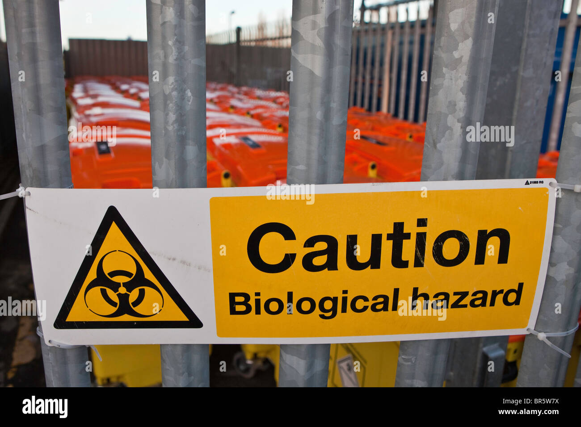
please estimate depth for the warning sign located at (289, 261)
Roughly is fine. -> Looks like 0.67m.
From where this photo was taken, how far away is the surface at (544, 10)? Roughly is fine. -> It's about 0.78m away.
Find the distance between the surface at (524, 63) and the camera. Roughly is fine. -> 0.81m.
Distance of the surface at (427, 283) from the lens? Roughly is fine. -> It's roughly 0.70m from the lens.
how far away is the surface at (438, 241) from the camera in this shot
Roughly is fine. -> About 0.68m.
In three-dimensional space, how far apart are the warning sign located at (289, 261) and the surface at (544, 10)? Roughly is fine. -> That's roughly 0.48m.
